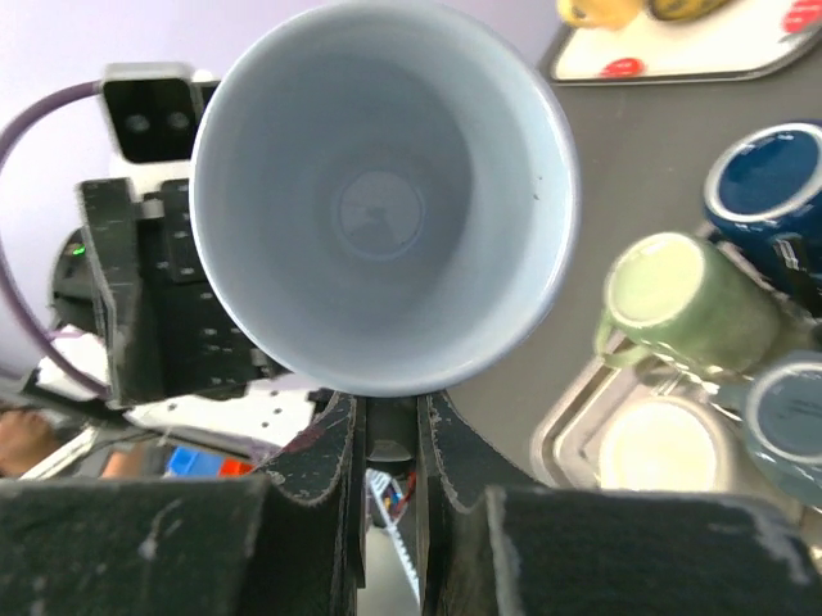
Question: Which side border of the image, right or left, has more space between it and the green mug?
Answer: Left.

Question: Suppose the tray at column 567, row 442 gets flicked horizontally so it crosses the whole picture before leaving. Does it go right or left?
Answer: Left.

